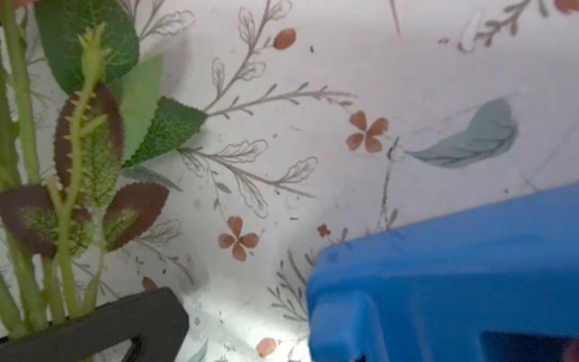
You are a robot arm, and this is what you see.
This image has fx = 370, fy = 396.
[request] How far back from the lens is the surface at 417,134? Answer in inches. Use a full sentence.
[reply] From the look of it, the surface at 417,134 is 4.4 inches from the camera.
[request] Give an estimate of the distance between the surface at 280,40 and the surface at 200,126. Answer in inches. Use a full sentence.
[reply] The surface at 280,40 and the surface at 200,126 sit about 1.5 inches from each other.
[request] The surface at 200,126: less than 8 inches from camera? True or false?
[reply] True
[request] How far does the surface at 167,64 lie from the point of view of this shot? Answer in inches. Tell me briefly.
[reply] The surface at 167,64 sits 5.2 inches from the camera.
